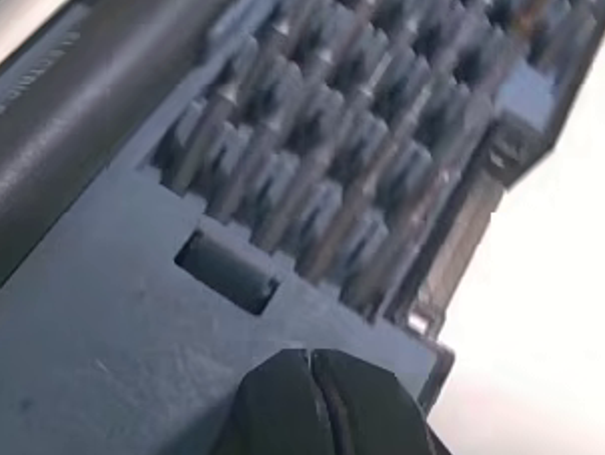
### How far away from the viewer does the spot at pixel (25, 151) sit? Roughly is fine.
11 centimeters

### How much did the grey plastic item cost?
Can't tell from the photo.

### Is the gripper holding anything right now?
It doesn't appear to be holding anything, as its dark tip looks closed with nothing visible in it.

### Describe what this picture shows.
A blurry close-up shows a blue-grey plastic item with rows of ridges and recesses, a dark cylinder with faint lettering on the left, a bright white area on the right, and a black gripper tip at the bottom.

